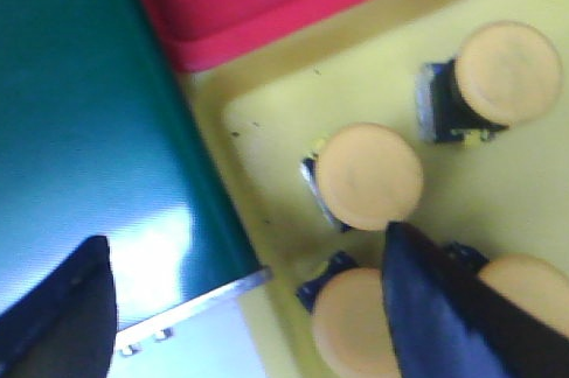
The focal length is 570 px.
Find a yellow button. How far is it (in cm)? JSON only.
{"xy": [369, 172], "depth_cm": 20.6}
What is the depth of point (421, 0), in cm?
27.9
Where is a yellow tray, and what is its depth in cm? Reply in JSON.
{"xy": [535, 191], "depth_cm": 27.9}
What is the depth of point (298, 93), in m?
0.289
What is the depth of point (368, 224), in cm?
20.4
